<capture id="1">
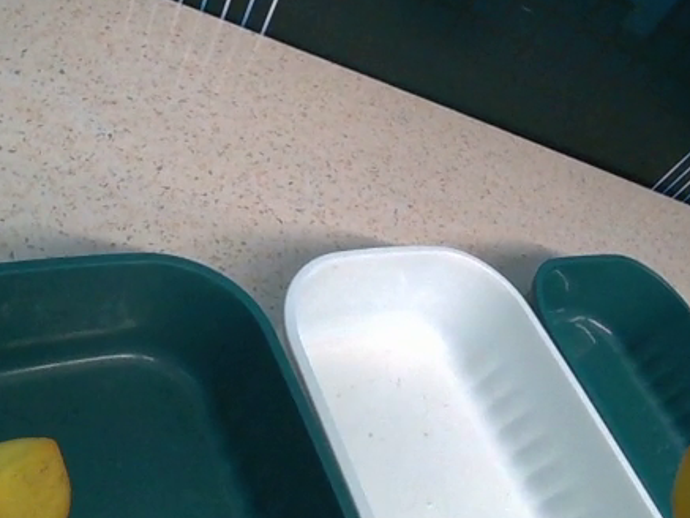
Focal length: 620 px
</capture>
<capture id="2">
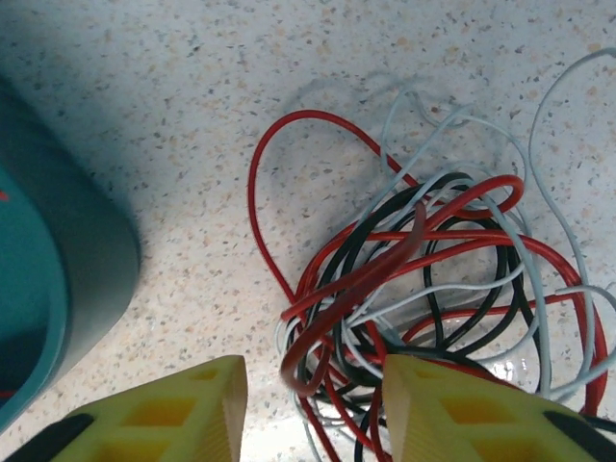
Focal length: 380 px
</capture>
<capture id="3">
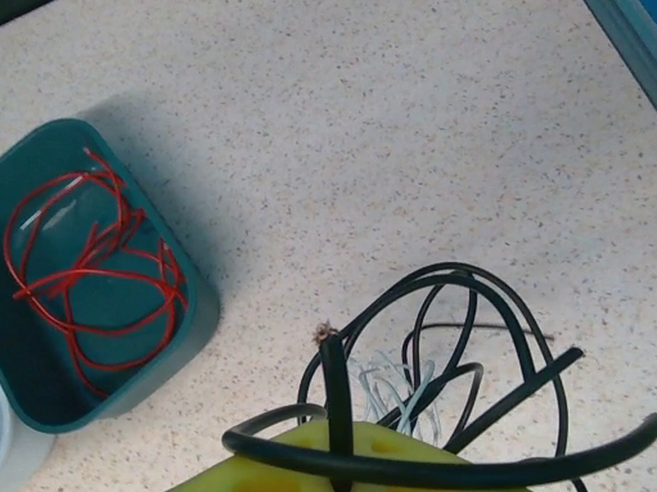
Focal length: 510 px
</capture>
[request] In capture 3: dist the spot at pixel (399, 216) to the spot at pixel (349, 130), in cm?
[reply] 9.2 centimeters
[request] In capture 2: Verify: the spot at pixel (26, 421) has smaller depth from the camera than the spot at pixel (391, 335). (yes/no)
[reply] No
